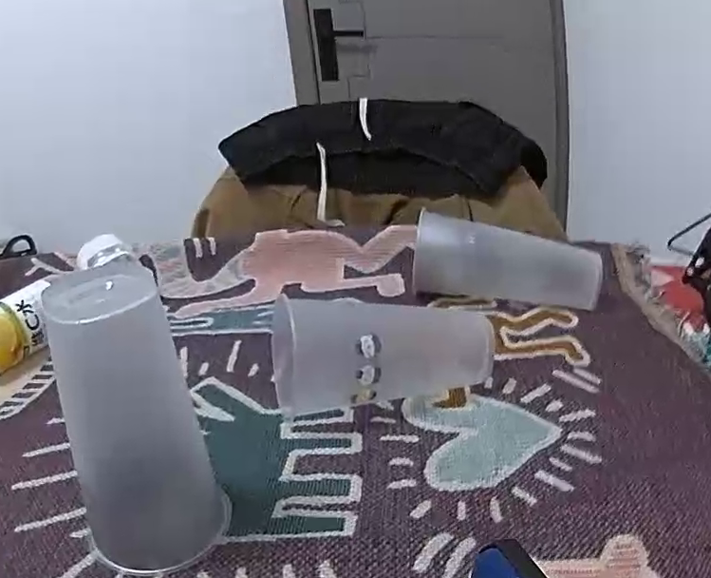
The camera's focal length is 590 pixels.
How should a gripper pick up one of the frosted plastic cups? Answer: Grip it gently around the side, since thin plastic can bend or crush if squeezed hard.
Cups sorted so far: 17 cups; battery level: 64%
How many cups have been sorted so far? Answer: 17 cups
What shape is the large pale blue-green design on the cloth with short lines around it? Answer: It is a heart shape.
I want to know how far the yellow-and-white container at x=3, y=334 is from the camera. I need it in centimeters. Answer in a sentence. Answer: The depth is 46.2 cm.
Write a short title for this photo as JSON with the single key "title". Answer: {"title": "Frosted Cups on a Patterned Cloth"}
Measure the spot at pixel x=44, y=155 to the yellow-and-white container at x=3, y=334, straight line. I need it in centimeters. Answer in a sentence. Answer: I'd say 168.1 cm.
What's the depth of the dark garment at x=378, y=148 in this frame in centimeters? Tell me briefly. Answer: 88.0 cm.
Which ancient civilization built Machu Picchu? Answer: The Inca civilization built Machu Picchu in the 15th century.
